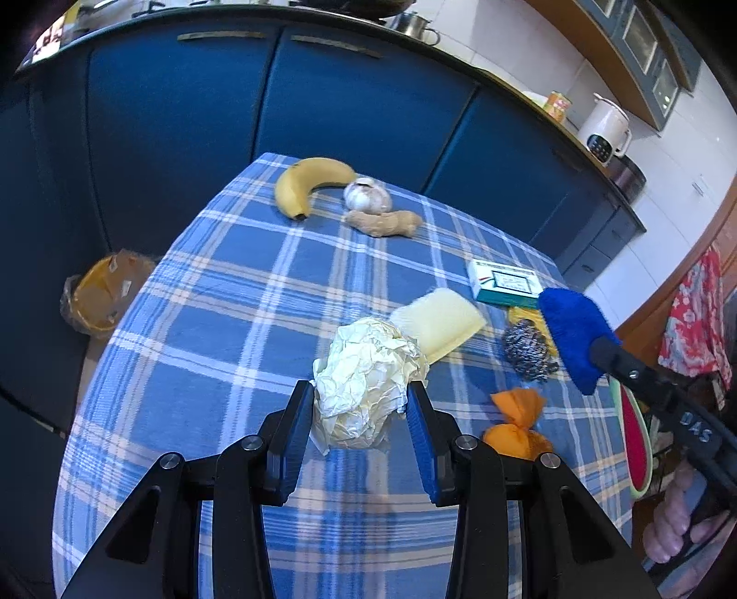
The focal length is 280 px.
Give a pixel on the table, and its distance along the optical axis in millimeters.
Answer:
[221, 323], 177 millimeters

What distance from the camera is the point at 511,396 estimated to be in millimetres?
187

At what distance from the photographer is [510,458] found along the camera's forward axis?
7.2 cm

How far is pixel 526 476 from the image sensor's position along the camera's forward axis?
0.209ft

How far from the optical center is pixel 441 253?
0.317m

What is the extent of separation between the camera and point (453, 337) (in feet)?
0.667

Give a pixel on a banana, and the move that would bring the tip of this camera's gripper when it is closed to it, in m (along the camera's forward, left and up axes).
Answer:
(309, 184), offset (0.159, 0.058, 0.179)

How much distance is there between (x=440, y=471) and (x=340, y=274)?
19.5 centimetres

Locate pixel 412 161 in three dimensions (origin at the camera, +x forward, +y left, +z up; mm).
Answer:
(534, -108, 325)

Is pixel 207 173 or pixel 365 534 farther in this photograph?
pixel 207 173

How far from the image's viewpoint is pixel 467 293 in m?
0.287

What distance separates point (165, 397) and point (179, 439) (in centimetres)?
2.7

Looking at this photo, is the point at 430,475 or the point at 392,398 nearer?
the point at 430,475

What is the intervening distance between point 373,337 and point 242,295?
0.397 feet

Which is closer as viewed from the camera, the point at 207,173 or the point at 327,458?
the point at 327,458

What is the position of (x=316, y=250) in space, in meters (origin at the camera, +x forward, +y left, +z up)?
(0.252, 0.042, 0.058)

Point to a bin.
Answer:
(99,297)

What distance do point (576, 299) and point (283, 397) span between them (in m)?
0.196

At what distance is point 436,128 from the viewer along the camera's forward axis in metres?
0.473

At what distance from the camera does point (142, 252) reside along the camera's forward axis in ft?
1.736

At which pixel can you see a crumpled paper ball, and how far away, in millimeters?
(369, 378), 111 millimeters
